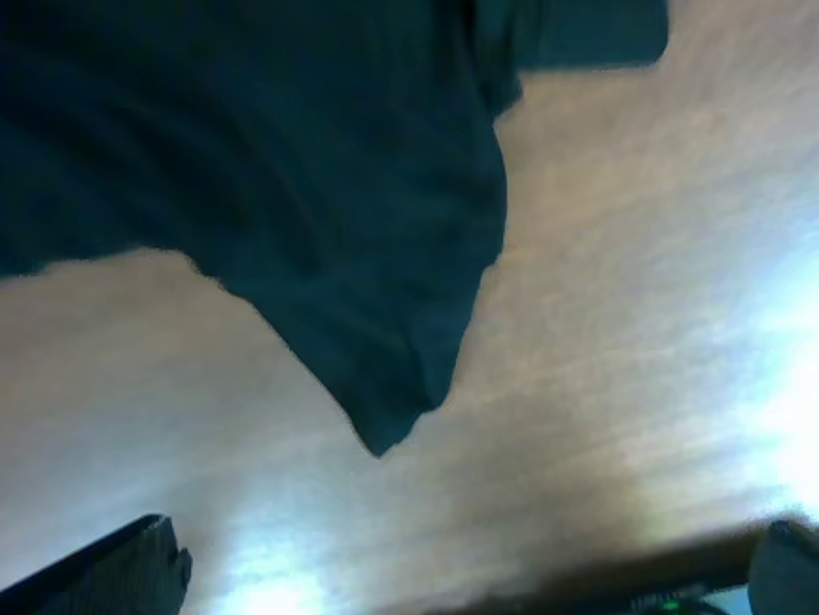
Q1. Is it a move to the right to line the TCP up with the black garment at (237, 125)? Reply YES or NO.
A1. NO

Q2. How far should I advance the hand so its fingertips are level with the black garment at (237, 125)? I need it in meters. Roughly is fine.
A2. Close to 0.28 m.

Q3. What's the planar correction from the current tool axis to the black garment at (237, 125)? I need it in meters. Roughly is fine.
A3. It's 0.13 m to the left and 0.03 m up.

